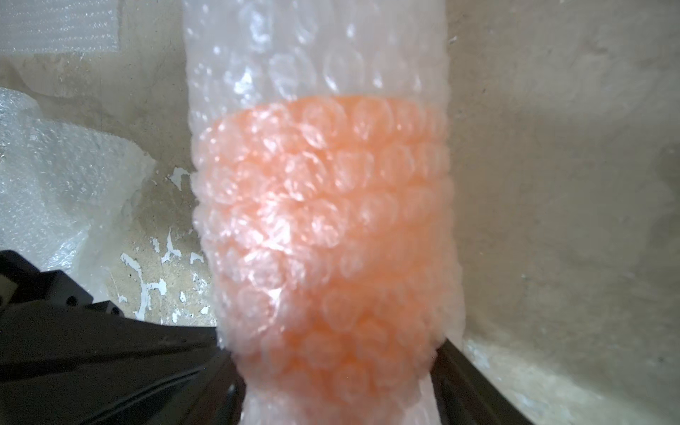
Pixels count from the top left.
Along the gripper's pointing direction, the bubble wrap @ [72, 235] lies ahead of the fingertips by 0.16 m.
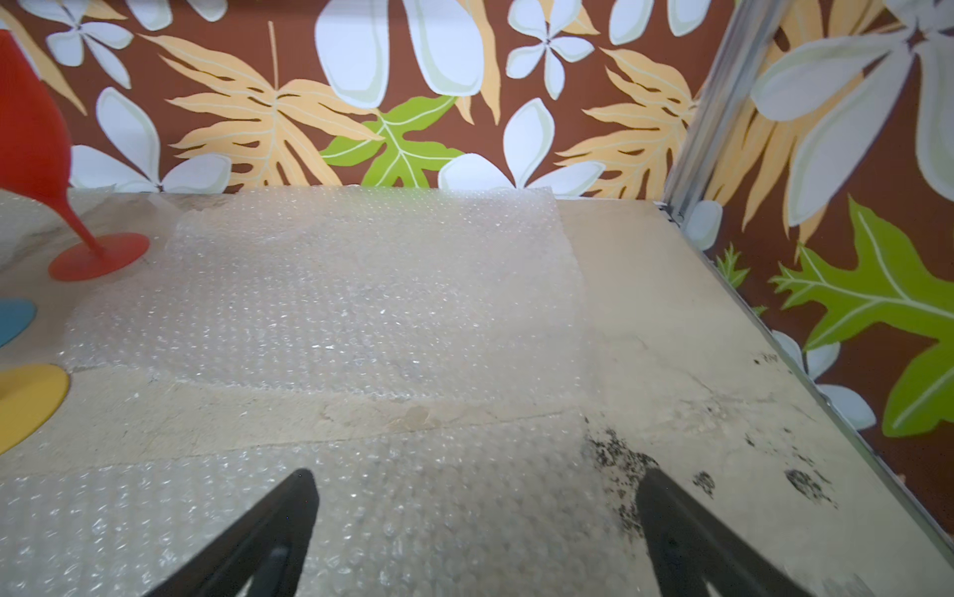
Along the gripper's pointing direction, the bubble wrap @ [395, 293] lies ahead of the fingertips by 0.21 m.
